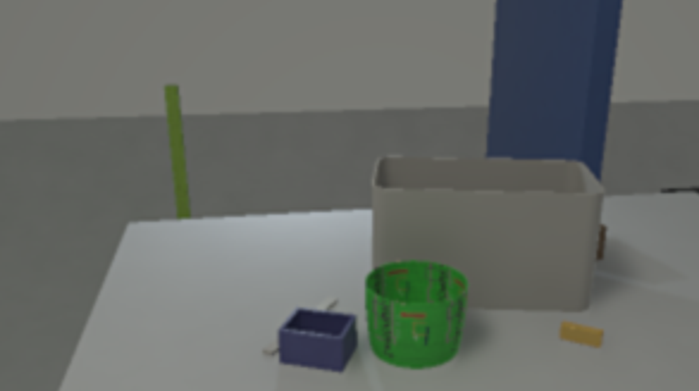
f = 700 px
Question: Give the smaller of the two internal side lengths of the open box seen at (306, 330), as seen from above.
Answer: approx. 0.051 meters

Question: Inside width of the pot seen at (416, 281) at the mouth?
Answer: approx. 0.118 meters

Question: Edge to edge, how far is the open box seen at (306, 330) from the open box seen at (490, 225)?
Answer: approx. 0.112 meters

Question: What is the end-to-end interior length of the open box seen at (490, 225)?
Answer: approx. 0.293 meters

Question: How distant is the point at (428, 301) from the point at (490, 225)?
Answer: approx. 0.126 meters

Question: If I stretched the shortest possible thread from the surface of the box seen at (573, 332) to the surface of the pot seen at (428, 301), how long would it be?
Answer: approx. 0.124 meters

